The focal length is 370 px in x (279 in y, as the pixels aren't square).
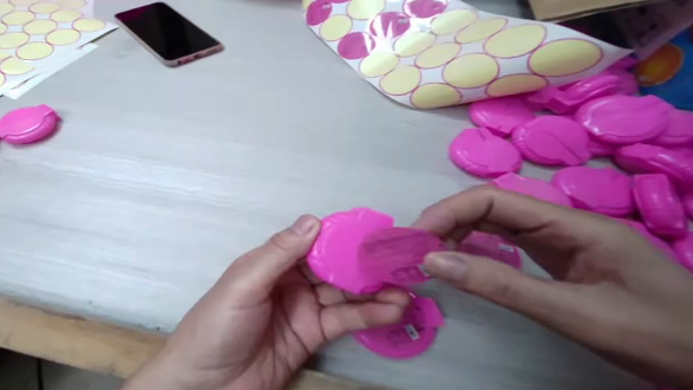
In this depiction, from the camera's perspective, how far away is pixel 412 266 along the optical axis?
0.691ft

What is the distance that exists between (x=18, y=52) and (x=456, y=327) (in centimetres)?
52.8

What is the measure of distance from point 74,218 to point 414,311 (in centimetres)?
25.5

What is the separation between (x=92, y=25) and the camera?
35.0cm

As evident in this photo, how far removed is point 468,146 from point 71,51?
1.435 ft

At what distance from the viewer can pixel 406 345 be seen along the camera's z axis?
278 millimetres

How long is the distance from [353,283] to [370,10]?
1.220ft

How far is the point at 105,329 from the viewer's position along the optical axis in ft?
0.74

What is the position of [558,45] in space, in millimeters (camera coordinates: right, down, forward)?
(155, -152, 313)

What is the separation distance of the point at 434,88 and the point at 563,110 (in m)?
0.11

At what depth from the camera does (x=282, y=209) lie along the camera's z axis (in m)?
0.31

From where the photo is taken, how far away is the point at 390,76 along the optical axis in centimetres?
38.9

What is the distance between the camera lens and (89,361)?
0.22m

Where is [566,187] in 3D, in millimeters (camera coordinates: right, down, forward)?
(164, -15, 368)

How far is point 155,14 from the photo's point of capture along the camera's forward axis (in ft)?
1.25

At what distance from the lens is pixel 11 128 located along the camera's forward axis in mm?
260

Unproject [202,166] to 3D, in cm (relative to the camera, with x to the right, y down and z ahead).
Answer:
(-12.3, -2.9, 31.0)
